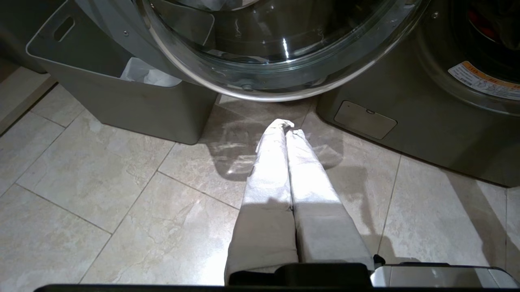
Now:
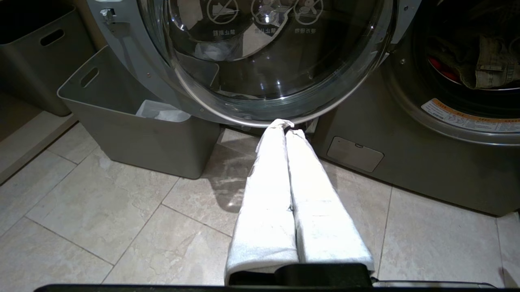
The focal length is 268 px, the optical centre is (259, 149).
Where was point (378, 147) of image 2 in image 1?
[391, 114]
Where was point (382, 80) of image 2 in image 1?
[407, 39]
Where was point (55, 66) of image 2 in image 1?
[22, 13]
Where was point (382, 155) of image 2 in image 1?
[394, 122]
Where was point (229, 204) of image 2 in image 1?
[228, 172]
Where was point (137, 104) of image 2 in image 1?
[124, 60]
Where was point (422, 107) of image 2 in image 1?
[449, 71]
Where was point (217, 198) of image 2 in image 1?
[216, 165]
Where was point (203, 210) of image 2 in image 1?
[201, 178]
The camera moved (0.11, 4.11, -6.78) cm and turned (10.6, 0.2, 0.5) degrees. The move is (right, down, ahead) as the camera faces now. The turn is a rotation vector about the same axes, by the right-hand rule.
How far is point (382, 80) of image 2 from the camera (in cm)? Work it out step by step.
In image 1: (407, 39)
Lens distortion: small
Corrected for the turn = (407, 39) rotated by (-10.6, -0.2, -0.5) degrees = (397, 92)
Disparity in x = 397 - 382 = 15 px
Pixels from centre = 397 - 259 = 138 px
Depth = (focal length × move right - pixels from centre × move ahead) / disparity = (268 × 0.11 - 138 × (-6.78)) / 15 = (29.48 - (-935.64)) / 15 = 965.12 / 15 = 64.3 cm
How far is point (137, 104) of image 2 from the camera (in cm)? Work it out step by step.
In image 1: (124, 60)
Lens distortion: small
Corrected for the turn = (124, 60) rotated by (-10.6, -0.2, -0.5) degrees = (128, 113)
Disparity in x = 128 - 137 = -9 px, too small to triangulate
Depth by eye ≈ 99.1 cm
